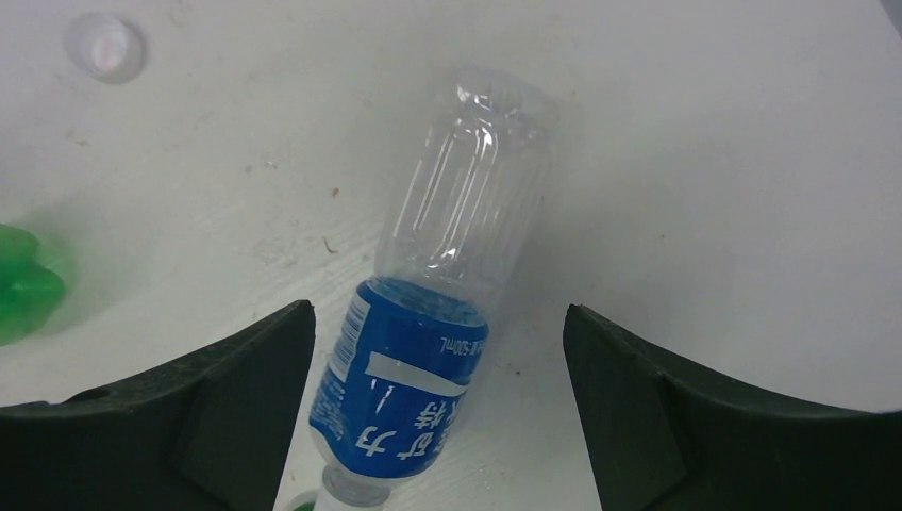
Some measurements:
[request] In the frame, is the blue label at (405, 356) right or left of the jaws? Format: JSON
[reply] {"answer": "left"}
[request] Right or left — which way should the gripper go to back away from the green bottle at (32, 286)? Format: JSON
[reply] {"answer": "right"}
